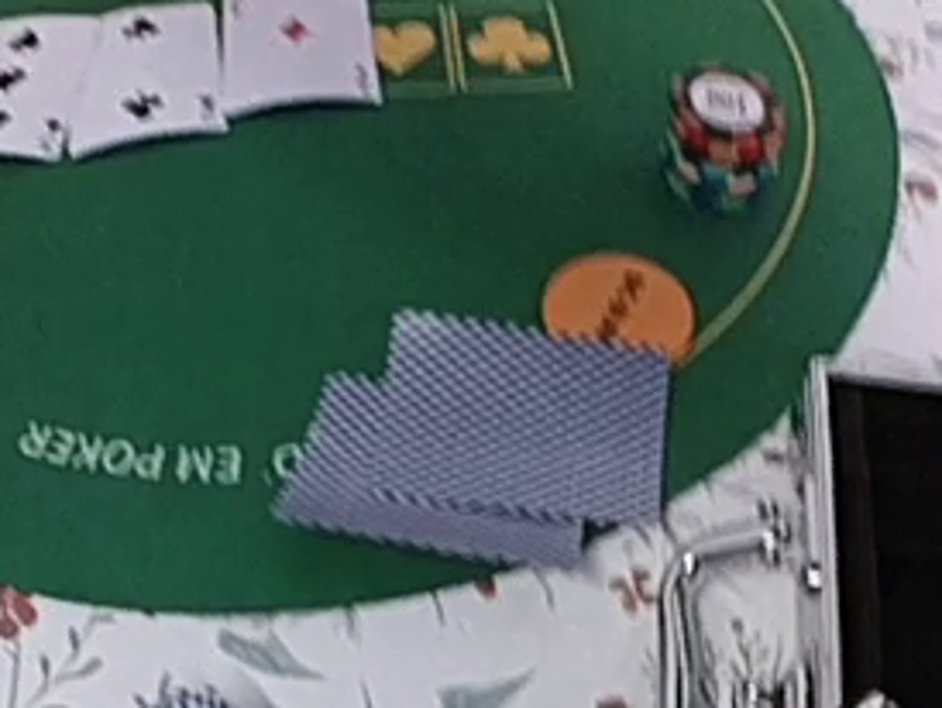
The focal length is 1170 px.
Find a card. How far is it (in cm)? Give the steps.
Pixel: (297, 29)
Edge pixels: (226, 47), (370, 35)
Apparent size = sqrt((370 - 226)^2 + (47 - 35)^2) = 144 px
True size: about 5.8 cm
Depth = focal length * true size / apparent size = 1170 * 5.8 / 144 = 47.1 cm
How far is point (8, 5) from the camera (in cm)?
46.5
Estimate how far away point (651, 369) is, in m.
0.355
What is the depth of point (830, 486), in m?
0.306
